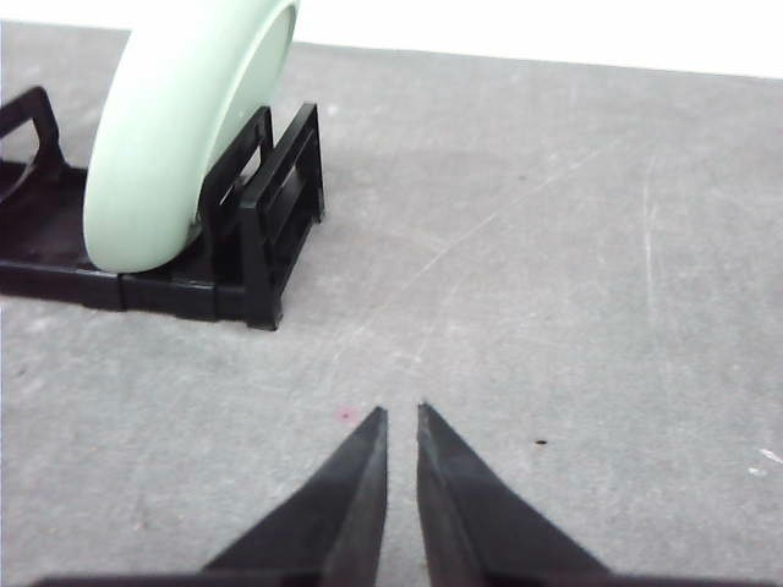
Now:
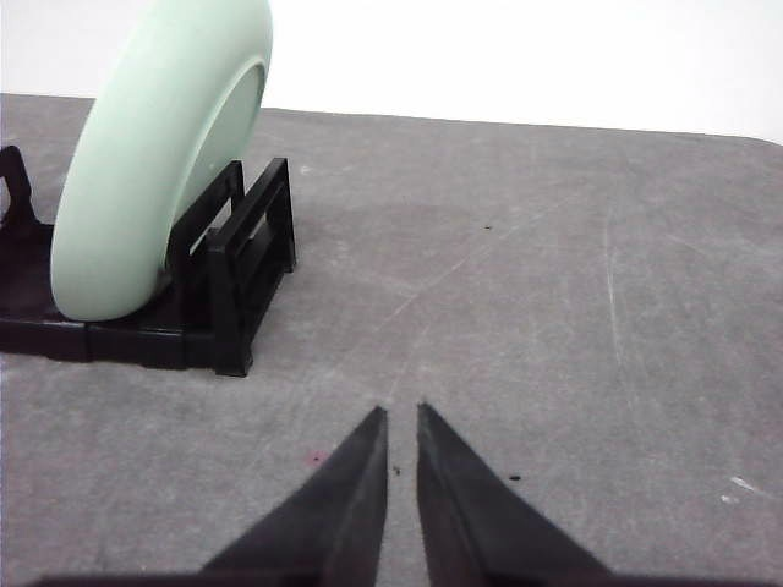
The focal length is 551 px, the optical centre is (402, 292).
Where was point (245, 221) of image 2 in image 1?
[275, 175]
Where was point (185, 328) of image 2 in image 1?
[216, 280]
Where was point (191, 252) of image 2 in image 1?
[221, 202]
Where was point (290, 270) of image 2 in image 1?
[319, 221]
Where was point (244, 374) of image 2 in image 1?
[274, 328]
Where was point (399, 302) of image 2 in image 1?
[429, 257]
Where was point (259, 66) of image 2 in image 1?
[291, 7]
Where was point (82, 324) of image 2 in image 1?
[115, 275]
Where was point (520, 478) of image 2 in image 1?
[546, 443]
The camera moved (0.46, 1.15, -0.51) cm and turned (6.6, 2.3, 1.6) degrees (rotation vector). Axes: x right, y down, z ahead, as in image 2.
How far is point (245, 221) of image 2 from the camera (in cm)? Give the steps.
Same point in image 1: (275, 175)
Lens distortion: small
With the camera's turn undone = (275, 175) rotated by (-6.6, -2.3, -1.6) degrees = (252, 243)
Disparity in y = 243 - 221 = 22 px
Pixels from centre = 243 - 292 = -49 px
Depth = (focal length * move down - pixels from centre * move ahead) / disparity = (551 * 1.15 - (-49) * (-0.51)) / 22 = (633.65 - 24.99) / 22 = 608.66 / 22 = 27.7 cm
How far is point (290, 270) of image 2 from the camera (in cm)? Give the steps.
Same point in image 1: (319, 221)
Lens distortion: small
With the camera's turn undone = (319, 221) rotated by (-6.6, -2.3, -1.6) degrees = (296, 287)
Disparity in y = 287 - 270 = 17 px
Pixels from centre = 287 - 292 = -5 px
Depth = (focal length * move down - pixels from centre * move ahead) / disparity = (551 * 1.15 - (-5) * (-0.51)) / 17 = (633.65 - 2.55) / 17 = 631.1 / 17 = 37.1 cm
